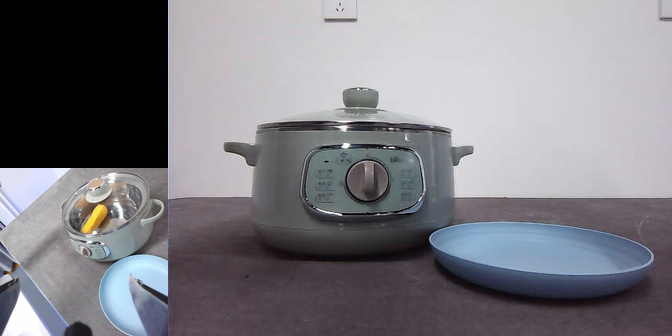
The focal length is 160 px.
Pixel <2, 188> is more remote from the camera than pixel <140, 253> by 84 centimetres.
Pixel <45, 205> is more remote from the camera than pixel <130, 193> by 34 centimetres.
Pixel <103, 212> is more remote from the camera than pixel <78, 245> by 7 centimetres.
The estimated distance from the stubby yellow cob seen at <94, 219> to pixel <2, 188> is 117 centimetres.
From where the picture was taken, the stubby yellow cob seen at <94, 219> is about 48 centimetres away.
